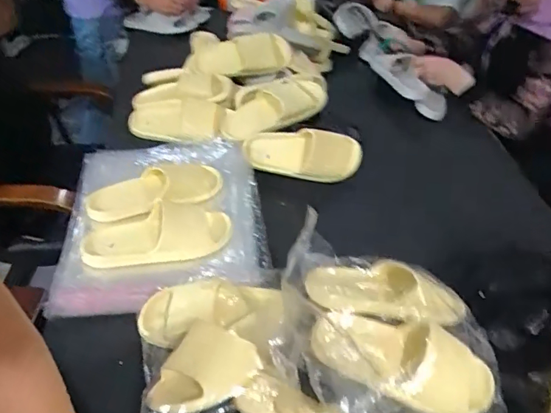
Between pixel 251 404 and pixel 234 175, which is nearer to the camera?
pixel 251 404

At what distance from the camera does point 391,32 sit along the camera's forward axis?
158.7 cm

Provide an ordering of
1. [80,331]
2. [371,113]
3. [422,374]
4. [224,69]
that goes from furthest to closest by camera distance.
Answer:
[224,69] → [371,113] → [80,331] → [422,374]

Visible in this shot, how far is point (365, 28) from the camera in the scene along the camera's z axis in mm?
1573

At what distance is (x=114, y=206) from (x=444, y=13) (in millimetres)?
1405

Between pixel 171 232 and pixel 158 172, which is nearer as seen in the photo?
pixel 171 232

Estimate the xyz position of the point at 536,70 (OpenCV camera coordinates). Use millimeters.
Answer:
(672, -350, 1222)

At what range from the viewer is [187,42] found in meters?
1.51

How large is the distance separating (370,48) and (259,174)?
0.68 m

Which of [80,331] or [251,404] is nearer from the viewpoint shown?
[251,404]

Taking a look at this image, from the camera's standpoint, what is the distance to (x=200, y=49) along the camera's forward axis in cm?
148.2

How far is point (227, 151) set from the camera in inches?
40.77

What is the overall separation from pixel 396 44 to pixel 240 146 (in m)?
0.67

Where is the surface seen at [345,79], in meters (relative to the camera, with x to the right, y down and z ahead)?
(0.184, -0.333, 1.246)

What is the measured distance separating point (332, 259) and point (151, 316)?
299 mm

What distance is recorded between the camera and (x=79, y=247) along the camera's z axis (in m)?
0.82

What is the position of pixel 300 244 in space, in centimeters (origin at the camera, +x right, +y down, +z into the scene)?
(3.6, 5.5, 68.3)

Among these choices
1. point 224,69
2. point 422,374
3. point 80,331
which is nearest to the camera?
point 422,374

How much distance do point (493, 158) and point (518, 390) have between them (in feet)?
2.21

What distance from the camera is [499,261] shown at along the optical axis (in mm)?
815

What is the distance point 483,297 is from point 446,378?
0.29m

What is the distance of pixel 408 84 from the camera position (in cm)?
128.5

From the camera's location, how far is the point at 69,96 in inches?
77.63
